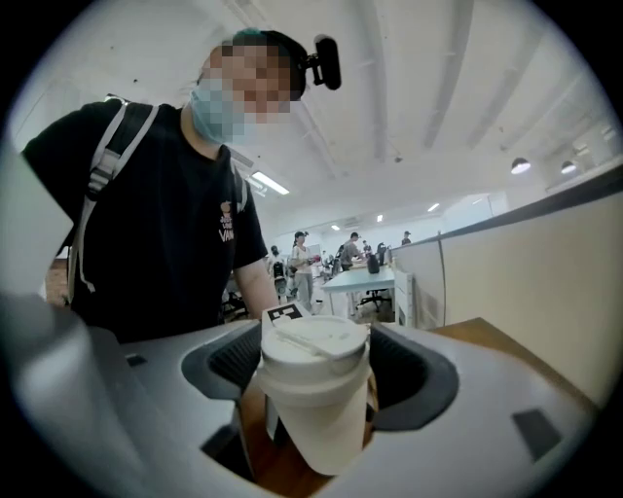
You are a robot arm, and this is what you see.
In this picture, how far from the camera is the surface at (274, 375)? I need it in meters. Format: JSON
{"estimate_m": 0.09}
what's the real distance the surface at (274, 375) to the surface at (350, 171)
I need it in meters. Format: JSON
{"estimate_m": 4.63}
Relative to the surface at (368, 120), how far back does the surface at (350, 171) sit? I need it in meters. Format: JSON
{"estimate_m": 1.66}
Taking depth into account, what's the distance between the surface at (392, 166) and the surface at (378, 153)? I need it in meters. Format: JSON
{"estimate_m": 0.61}
